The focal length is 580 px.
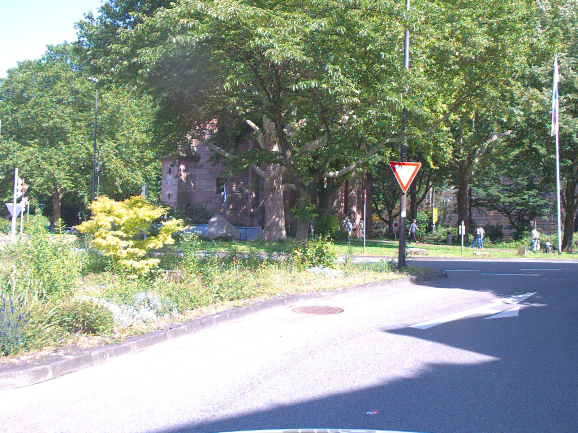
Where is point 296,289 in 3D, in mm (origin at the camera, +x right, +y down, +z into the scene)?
(126, 1245, 10403)

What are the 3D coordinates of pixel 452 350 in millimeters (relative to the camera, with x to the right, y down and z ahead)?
(1904, 1486, 6760)

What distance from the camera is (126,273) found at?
919 centimetres

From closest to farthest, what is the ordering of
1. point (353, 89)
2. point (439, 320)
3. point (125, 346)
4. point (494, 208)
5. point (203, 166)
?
point (125, 346) < point (439, 320) < point (353, 89) < point (203, 166) < point (494, 208)

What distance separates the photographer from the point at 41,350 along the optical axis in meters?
5.91

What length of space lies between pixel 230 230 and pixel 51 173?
4133 cm

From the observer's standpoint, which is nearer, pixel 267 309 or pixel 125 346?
pixel 125 346

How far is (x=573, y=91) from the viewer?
140 ft

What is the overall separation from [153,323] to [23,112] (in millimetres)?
68184

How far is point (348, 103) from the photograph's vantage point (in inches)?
407

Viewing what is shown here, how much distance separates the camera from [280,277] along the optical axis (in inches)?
458

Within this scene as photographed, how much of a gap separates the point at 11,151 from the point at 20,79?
7.83 meters

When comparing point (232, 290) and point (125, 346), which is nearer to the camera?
point (125, 346)

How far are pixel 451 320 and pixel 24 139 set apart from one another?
2768 inches

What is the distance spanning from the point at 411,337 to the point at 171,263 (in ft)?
19.7

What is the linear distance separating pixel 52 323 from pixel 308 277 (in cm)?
594

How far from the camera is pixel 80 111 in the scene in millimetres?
76785

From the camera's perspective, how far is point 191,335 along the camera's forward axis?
24.4 ft

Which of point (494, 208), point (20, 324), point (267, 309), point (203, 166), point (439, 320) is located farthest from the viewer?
point (494, 208)

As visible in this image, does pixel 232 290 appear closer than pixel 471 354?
No

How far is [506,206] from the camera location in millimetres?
76150

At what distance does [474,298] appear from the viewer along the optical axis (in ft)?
34.9

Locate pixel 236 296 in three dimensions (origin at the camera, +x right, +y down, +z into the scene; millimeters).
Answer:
(-842, 1228, 9396)
